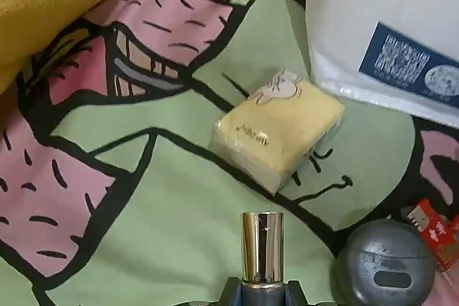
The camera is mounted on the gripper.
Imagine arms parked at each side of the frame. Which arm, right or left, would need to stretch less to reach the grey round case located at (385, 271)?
right
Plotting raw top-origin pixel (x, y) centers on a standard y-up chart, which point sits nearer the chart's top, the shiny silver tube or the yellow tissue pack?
the shiny silver tube
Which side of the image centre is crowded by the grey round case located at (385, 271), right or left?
right
